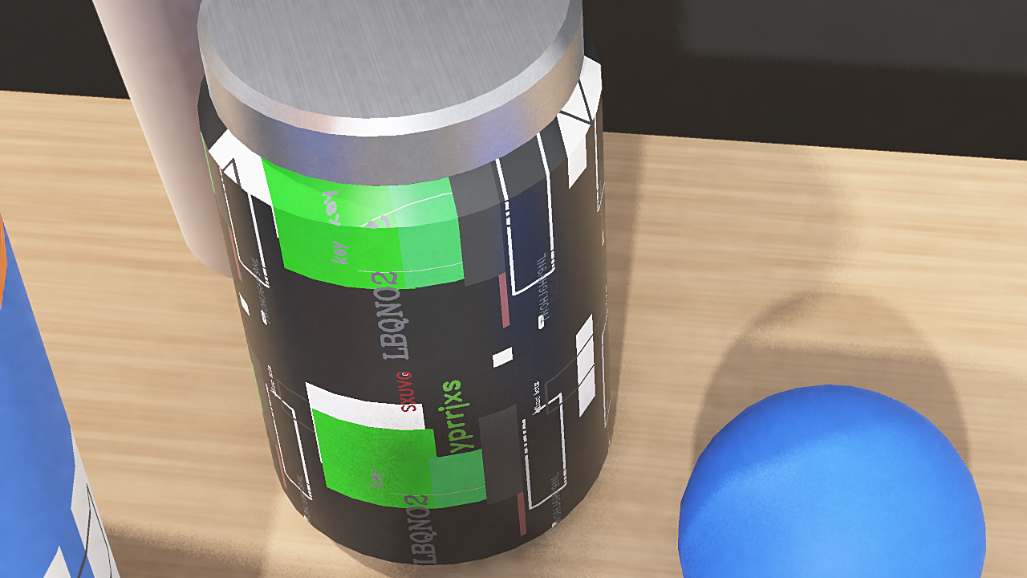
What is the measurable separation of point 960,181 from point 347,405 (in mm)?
181

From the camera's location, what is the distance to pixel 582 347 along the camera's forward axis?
38.9 centimetres

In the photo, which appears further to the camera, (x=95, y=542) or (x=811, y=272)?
(x=811, y=272)

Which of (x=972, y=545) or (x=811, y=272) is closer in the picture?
(x=972, y=545)

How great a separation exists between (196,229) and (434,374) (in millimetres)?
120

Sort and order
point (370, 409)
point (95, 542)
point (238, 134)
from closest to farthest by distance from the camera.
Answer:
point (95, 542)
point (238, 134)
point (370, 409)

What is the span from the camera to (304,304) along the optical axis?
0.362 metres

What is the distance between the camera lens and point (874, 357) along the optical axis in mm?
450

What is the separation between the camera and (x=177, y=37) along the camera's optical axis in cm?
41.4

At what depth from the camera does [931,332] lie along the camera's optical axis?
1.490ft

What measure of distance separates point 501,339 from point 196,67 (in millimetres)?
98

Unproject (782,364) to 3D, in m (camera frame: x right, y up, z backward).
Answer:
(0.059, -0.017, -0.450)

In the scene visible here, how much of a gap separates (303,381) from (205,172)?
85mm

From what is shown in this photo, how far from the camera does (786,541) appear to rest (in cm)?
35.7

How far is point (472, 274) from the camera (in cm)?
35.3

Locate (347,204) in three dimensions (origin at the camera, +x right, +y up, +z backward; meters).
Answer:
(-0.028, 0.014, -0.342)

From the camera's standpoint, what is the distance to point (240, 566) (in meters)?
0.420
